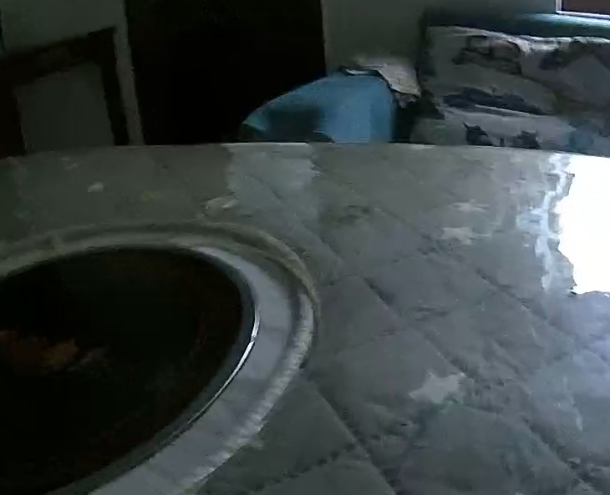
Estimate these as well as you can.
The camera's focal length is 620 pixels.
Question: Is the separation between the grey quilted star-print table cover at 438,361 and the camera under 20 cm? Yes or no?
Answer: No

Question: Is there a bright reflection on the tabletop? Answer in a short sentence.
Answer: Yes, there's a bright white glare on the right side of the tabletop.

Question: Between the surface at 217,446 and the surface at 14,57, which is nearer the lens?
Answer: surface at 217,446

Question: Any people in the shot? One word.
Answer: No

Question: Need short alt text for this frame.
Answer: A dark round dish with a pale rim sits on a shiny grey table in a dim room.

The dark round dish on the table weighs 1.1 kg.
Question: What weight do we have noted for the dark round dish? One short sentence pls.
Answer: The dark round dish is noted as weighing 1.1 kg.

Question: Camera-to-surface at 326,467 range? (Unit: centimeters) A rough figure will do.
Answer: 19

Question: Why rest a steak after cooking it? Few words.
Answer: So the juices redistribute

